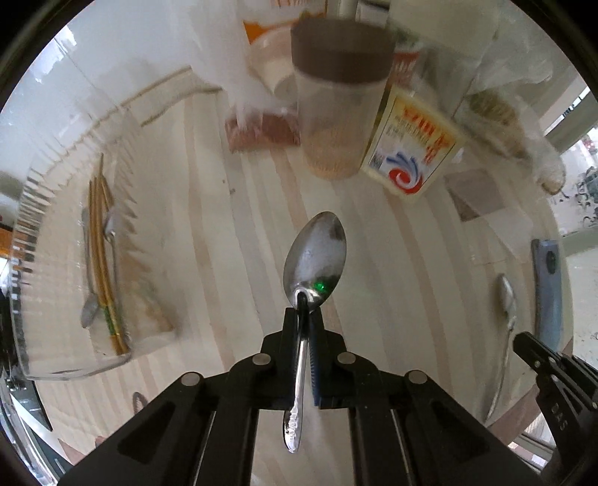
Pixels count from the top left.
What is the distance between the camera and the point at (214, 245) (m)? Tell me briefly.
Roughly 0.181 m.
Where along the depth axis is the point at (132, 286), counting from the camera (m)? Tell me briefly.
I'd say 0.175 m.
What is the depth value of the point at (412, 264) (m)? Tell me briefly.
About 0.174 m.
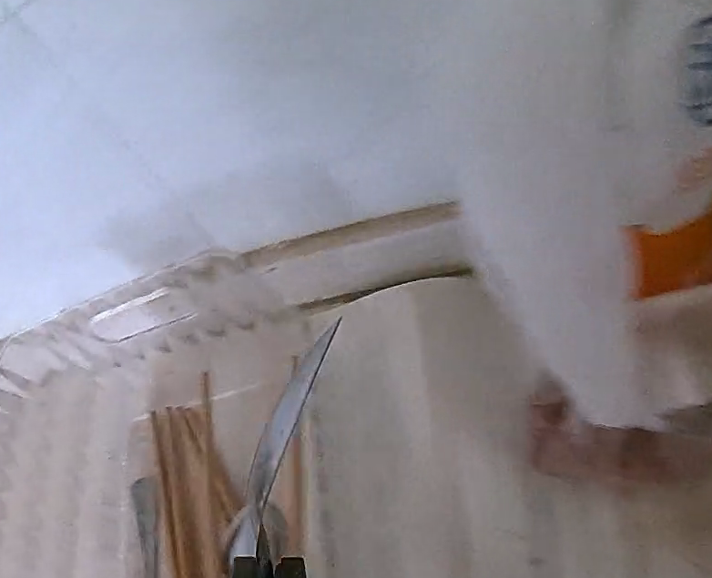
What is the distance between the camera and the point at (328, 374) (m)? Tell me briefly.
Roughly 0.312 m.
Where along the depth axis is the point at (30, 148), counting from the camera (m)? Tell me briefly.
I'd say 0.227 m.
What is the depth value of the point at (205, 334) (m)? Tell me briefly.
About 0.343 m.
